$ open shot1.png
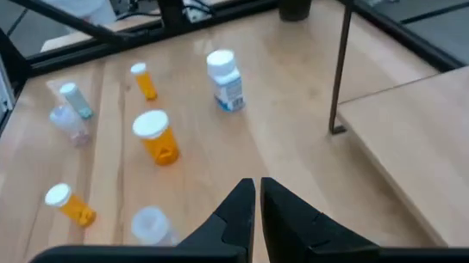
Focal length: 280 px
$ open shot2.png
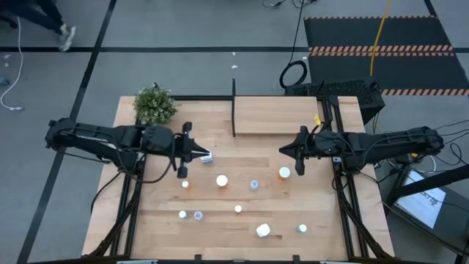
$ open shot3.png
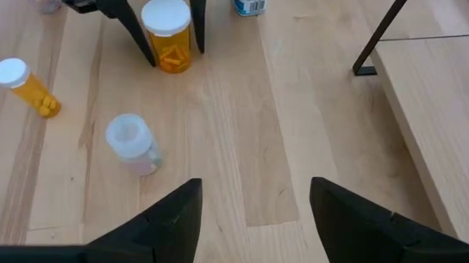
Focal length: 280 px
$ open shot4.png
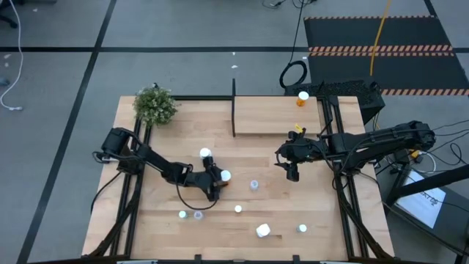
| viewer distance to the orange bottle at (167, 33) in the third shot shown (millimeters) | 260 |
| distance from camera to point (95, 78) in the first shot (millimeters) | 572 |
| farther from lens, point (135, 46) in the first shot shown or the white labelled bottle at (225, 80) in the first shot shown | point (135, 46) in the first shot shown |
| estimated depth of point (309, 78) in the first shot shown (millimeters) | 461 |
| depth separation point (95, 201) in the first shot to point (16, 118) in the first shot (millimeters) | 161 |
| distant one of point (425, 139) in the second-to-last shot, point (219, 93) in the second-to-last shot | point (219, 93) in the second-to-last shot |
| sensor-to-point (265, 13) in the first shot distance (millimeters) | 651 |
